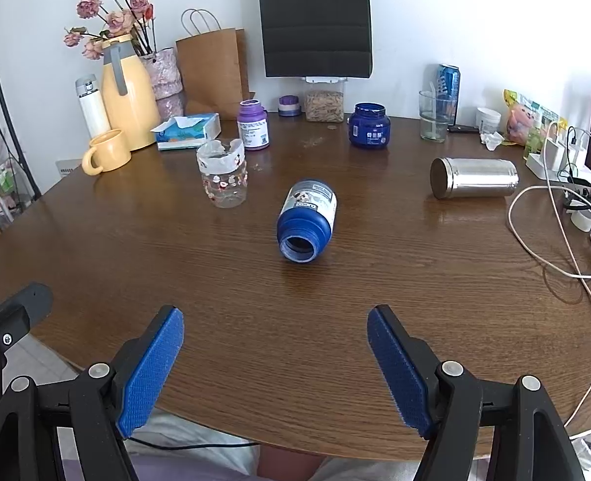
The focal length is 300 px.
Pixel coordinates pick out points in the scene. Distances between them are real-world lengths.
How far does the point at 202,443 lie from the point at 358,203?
0.395m

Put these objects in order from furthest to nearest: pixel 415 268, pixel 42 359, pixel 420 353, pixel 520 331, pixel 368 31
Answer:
pixel 42 359 → pixel 368 31 → pixel 415 268 → pixel 520 331 → pixel 420 353

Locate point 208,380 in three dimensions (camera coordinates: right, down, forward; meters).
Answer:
(-0.077, 0.127, 0.243)

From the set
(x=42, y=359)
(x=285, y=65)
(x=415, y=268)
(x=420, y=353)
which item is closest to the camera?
(x=420, y=353)

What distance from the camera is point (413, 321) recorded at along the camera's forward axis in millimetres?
280

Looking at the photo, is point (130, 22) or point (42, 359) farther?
point (42, 359)

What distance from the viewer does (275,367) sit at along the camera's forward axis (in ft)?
0.831

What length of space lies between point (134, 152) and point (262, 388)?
0.676 meters

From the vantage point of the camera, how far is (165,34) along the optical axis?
703mm

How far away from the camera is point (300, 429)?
20.8cm

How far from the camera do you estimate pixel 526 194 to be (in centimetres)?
44.0

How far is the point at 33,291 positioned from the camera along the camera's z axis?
103 millimetres

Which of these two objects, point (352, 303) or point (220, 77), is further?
point (220, 77)

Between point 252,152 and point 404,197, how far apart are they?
1.053 feet

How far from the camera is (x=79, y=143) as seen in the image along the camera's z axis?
107.2 centimetres

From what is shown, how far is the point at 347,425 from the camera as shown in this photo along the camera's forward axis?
208mm

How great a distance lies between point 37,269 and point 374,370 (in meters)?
0.502

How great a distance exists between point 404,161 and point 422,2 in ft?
1.482

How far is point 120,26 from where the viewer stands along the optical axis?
52.9 cm

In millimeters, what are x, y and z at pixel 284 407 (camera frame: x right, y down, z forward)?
(-8, 139, 223)

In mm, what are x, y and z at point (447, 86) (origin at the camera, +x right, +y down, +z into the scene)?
(388, -377, 616)

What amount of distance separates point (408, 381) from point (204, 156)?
386 mm

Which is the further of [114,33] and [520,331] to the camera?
[114,33]
